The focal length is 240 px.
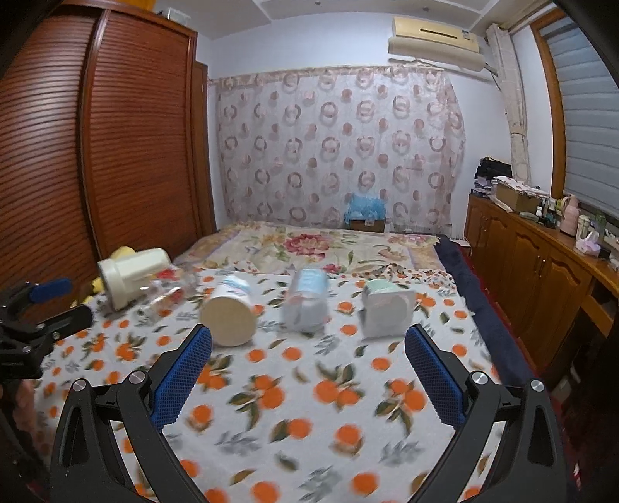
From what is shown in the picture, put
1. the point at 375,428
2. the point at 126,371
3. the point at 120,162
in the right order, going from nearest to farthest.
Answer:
the point at 375,428, the point at 126,371, the point at 120,162

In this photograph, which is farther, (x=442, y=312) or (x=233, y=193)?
(x=233, y=193)

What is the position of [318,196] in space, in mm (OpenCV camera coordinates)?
(92, -593, 2143)

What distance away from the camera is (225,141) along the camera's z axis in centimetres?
206.8

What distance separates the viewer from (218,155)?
2.144 meters

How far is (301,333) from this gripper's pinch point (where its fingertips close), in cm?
17.4

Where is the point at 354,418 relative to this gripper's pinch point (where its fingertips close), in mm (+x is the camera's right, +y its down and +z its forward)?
(41, 108, 52)

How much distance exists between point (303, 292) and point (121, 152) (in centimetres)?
106.1

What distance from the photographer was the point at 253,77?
5.745 feet

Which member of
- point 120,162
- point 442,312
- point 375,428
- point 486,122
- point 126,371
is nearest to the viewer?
point 375,428

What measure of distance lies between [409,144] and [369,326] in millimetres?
2006

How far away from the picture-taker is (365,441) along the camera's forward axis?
15.7 centimetres

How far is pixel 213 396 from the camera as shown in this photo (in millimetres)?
201

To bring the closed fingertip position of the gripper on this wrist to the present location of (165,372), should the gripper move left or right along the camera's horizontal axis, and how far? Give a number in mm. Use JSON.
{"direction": "left", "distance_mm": 53}

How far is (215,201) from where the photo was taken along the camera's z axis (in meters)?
2.319

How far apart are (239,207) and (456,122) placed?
2275 mm

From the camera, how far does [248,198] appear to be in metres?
2.281

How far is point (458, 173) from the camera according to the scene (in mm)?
1734

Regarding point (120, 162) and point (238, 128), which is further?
point (238, 128)

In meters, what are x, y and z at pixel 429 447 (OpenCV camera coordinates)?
(0.106, 0.162, 0.139)

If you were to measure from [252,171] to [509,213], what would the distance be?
221.2 centimetres

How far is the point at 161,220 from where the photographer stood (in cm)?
106.6

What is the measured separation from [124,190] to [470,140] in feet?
8.337

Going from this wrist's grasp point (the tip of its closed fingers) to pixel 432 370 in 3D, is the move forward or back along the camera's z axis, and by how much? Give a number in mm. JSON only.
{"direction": "back", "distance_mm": 53}

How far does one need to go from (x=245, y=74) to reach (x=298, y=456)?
2615 mm

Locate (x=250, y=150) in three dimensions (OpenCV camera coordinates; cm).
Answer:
(-55.2, -106.0, 207.7)

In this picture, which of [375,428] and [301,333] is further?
[301,333]
